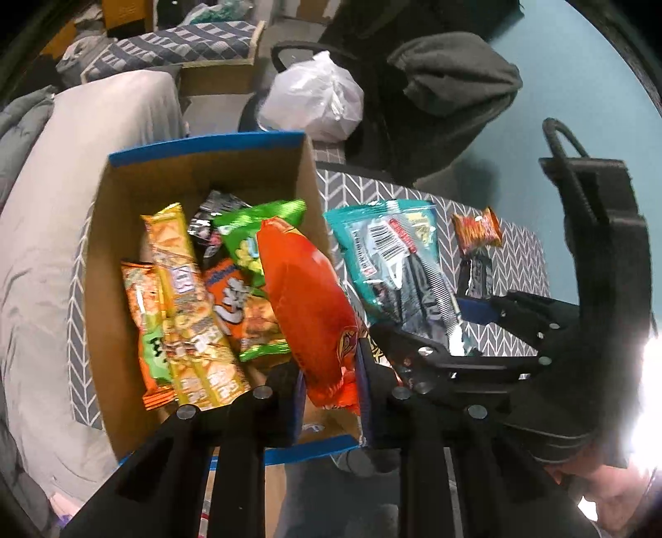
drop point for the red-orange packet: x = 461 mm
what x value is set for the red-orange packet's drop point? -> It's set to 461 mm.
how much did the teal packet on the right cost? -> Can't tell from the photo.
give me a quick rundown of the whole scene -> A black gripper is holding a red-orange packet over an open cardboard box with blue edges that has several colorful snack-style packets in it. More packets lie to the right on a grey zigzag-patterned surface. Behind that there's a white plastic bag, some dark fabric and a pale blue wall.
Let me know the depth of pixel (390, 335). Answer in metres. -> 0.141
